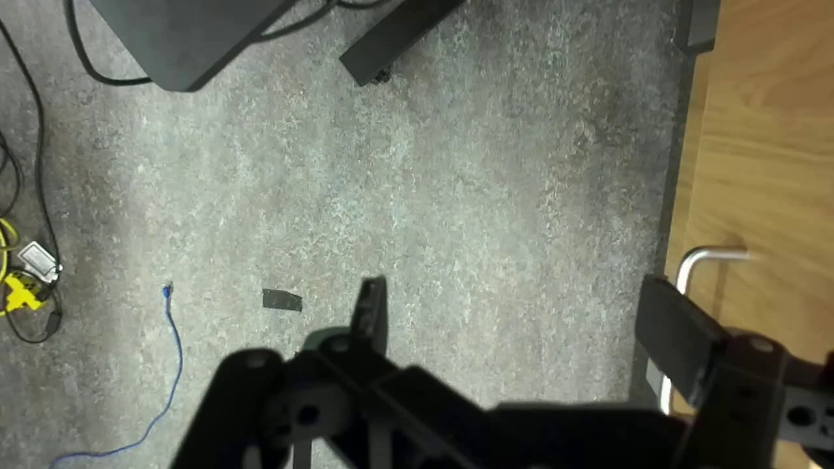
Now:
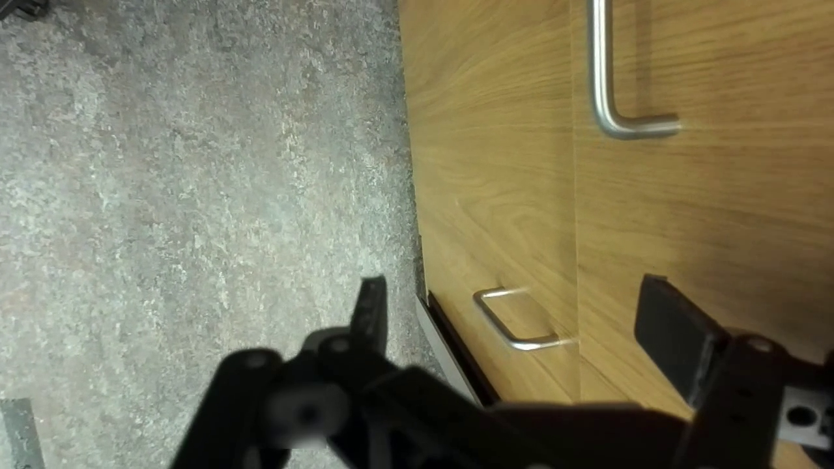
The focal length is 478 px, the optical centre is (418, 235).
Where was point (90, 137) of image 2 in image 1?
[396, 173]
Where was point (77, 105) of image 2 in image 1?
[391, 148]
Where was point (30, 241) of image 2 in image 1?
[338, 244]
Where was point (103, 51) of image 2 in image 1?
[419, 109]
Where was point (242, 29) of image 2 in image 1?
[531, 100]
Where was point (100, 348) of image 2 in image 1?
hidden
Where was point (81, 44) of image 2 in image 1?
[404, 103]
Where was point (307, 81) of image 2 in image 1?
[577, 148]
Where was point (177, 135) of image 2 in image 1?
[459, 180]
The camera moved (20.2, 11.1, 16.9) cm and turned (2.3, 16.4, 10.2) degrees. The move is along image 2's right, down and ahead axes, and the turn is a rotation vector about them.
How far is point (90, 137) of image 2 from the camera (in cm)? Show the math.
In image 1: (396, 173)
Lens distortion: small
With the camera's turn undone = (396, 173) rotated by (-2.3, -16.4, -10.2) degrees = (244, 207)
Shift in x = 244 - 90 = 154 px
Pixels from centre = 244 - 418 = -174 px
Depth = (focal length * move right - pixels from centre * move ahead) / shift = (478 * 20.2 - (-174) * 16.9) / 154 = (9655.6 - (-2940.6)) / 154 = 12596.2 / 154 = 81.8 cm
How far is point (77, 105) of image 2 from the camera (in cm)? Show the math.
In image 1: (391, 148)
Lens distortion: small
With the camera's turn undone = (391, 148) rotated by (-2.3, -16.4, -10.2) degrees = (234, 182)
Shift in x = 234 - 77 = 157 px
Pixels from centre = 234 - 418 = -184 px
Depth = (focal length * move right - pixels from centre * move ahead) / shift = (478 * 20.2 - (-184) * 16.9) / 157 = (9655.6 - (-3109.6)) / 157 = 12765.2 / 157 = 81.3 cm
